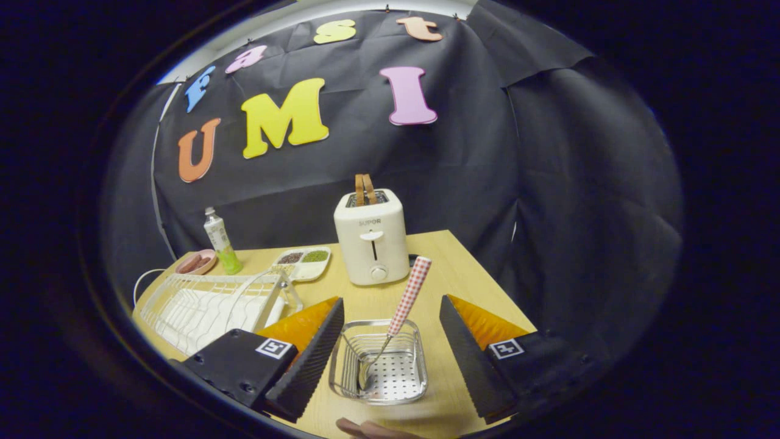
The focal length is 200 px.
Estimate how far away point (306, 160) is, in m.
0.57
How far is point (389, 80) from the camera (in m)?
0.50
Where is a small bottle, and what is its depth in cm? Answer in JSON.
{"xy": [231, 258], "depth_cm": 39.4}
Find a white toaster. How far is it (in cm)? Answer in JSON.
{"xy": [369, 224], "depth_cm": 31.1}
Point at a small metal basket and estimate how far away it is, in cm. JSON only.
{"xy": [364, 331], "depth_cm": 24.8}
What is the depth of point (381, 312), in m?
0.29
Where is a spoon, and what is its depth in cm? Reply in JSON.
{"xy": [421, 267], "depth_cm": 13.0}
